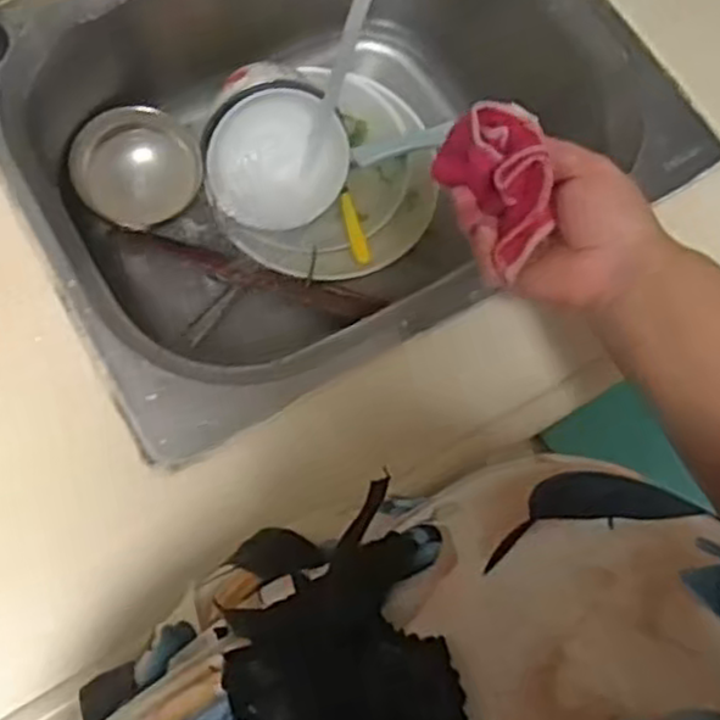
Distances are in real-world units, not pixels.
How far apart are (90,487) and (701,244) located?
529mm

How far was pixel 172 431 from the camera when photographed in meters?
0.55

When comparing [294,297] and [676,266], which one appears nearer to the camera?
[676,266]

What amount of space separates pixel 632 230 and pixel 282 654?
1.002 feet

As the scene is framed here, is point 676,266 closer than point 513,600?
No

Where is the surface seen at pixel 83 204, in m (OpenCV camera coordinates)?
(-0.261, -0.147, 0.741)

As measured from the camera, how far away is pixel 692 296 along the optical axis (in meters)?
0.45

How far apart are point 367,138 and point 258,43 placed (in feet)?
0.52

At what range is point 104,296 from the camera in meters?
0.58

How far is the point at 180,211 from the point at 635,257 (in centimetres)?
45.7

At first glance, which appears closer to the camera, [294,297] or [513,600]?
[513,600]

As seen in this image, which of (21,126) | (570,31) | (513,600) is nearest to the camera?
(513,600)

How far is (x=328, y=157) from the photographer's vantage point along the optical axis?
2.491 ft

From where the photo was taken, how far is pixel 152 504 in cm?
53.3

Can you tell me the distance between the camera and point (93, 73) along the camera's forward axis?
789mm

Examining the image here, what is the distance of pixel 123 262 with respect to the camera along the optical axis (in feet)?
2.51

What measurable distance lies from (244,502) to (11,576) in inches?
6.08

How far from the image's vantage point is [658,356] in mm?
449

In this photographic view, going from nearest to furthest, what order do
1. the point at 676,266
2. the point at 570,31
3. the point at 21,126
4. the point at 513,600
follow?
the point at 513,600, the point at 676,266, the point at 21,126, the point at 570,31

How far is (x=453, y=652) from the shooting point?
0.853ft

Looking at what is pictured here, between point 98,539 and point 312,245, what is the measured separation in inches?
14.06

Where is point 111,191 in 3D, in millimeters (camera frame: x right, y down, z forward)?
(-237, -160, 752)

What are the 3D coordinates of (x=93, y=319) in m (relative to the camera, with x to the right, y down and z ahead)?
(-0.188, -0.029, 0.558)
